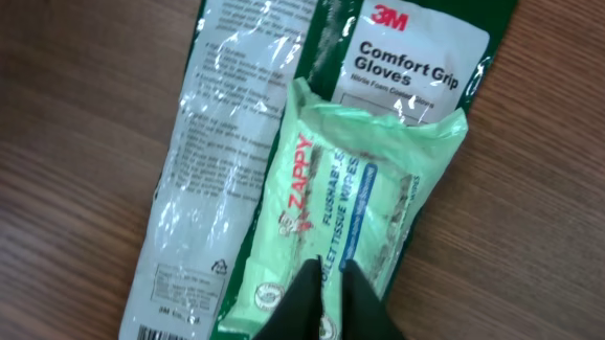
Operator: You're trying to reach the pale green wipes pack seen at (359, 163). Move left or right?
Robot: right
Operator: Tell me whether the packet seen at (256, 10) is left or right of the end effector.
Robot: left
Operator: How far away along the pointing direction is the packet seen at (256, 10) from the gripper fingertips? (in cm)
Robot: 9.8
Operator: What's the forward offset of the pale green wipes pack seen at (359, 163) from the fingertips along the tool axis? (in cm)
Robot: 4.5
